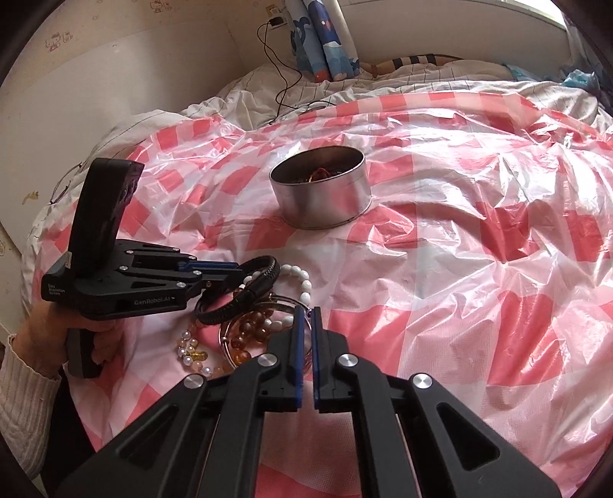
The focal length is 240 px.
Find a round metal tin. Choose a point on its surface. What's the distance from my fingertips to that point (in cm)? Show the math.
Where the fingertips would meet: at (309, 322), depth ≈ 12.9 cm
Round metal tin: at (322, 199), depth ≈ 19.8 cm
Ahead = object depth − fingertip depth = 19.8 − 12.9 = 6.9 cm
Right of the fingertips ≈ 1.1 cm
Down from the fingertips ≈ -8.6 cm
Distance = √(ahead² + right² + down²) = √(6.9² + 1.1² + (-8.6)²) = 11.1 cm
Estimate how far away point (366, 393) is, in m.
0.061
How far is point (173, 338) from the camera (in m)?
0.165
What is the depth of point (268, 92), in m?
0.701
